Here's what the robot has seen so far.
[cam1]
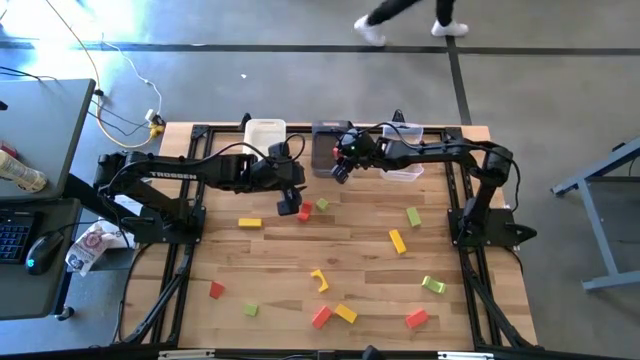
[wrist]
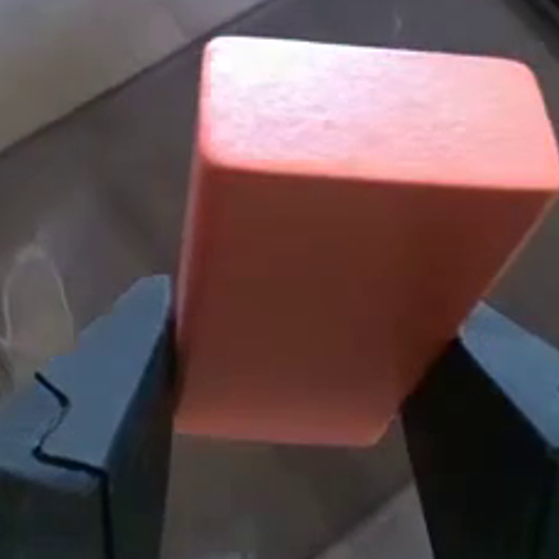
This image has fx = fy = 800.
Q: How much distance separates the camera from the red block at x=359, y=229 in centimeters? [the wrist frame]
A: Roughly 7.1 cm.
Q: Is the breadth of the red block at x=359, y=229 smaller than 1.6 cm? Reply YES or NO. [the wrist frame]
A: NO
